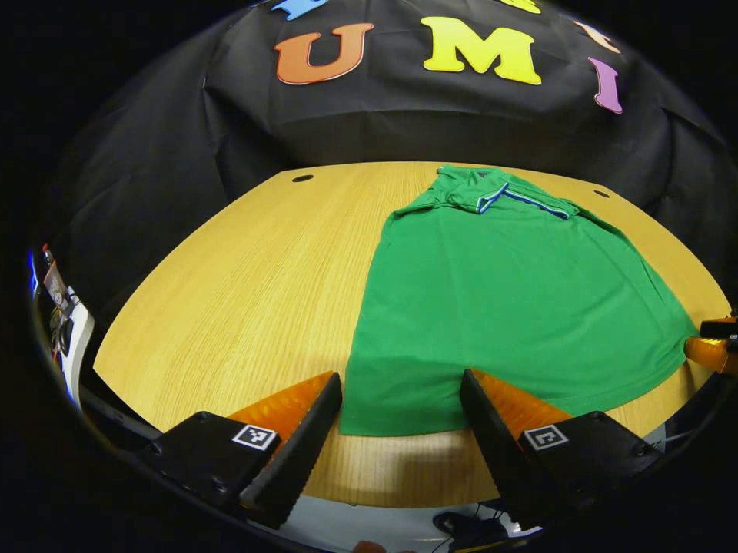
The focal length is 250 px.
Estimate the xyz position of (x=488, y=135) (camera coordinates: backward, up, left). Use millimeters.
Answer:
(-511, 447, -308)

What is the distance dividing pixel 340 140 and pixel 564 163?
26.22 inches

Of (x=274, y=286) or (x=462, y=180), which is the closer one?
(x=274, y=286)

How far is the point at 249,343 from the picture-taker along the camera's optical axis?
177 millimetres

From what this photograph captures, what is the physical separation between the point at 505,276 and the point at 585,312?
8.7 cm

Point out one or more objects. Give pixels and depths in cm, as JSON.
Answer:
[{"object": "green shirt", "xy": [507, 307], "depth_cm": 17.2}, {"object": "wooden table", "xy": [238, 292], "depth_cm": 23.0}]

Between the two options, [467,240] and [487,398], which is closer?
[487,398]

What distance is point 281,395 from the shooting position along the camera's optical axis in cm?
11.0

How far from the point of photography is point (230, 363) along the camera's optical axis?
6.38 inches

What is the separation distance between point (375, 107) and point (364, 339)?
65.9 centimetres

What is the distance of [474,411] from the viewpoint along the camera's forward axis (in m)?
0.102

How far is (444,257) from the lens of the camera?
23.3 cm

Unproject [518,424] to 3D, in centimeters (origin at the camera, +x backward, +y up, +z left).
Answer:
(-7.1, -7.2, -6.0)

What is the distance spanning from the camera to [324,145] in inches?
23.97

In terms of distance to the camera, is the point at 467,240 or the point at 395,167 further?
the point at 395,167

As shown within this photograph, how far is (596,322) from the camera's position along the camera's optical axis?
0.453 feet

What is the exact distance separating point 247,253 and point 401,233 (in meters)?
0.196

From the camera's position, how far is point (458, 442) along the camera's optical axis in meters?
0.103
